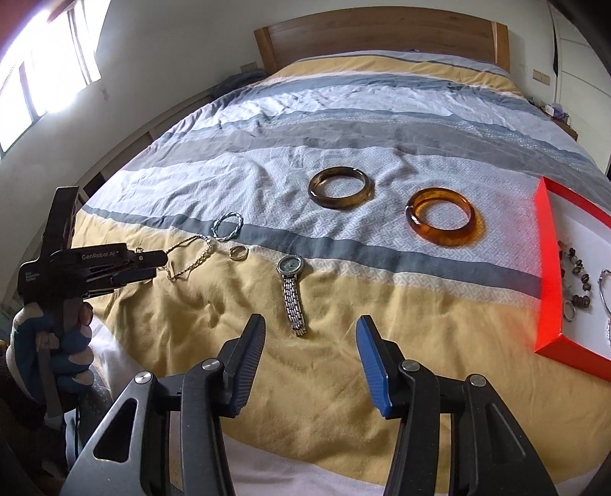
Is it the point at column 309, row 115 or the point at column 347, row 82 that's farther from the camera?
the point at column 347, row 82
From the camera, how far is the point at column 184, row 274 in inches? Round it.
~9 inches
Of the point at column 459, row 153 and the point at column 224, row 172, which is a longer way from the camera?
the point at column 224, row 172
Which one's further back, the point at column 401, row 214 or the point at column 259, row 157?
the point at column 259, row 157
